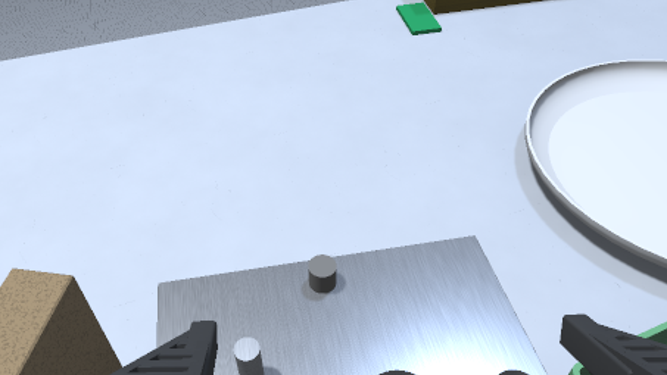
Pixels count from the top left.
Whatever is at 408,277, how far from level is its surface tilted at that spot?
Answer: About 0 degrees.
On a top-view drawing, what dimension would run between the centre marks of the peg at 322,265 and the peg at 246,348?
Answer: About 7 cm.
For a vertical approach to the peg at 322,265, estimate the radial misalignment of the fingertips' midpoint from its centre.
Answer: About 10 cm.
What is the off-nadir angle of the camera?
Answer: About 46 degrees.
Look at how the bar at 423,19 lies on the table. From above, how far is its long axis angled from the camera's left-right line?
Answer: About 78 degrees.
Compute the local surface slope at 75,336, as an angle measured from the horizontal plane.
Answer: About 90 degrees.
